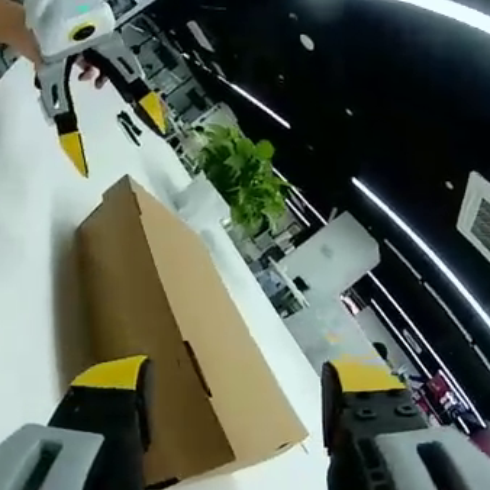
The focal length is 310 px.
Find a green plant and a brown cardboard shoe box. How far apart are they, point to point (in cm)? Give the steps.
Green plant: at (234, 161), depth ≈ 81.7 cm
Brown cardboard shoe box: at (160, 303), depth ≈ 20.9 cm
Offset across the image ≈ 23.8 cm
Depth offset = 81.7 − 20.9 = 60.8 cm
Straight-line distance = √(offset across the image² + depth offset²) = √(23.8² + 60.8²) = 65.3 cm
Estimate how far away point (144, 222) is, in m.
0.274
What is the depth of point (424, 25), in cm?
144.5
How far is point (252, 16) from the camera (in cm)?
341.4
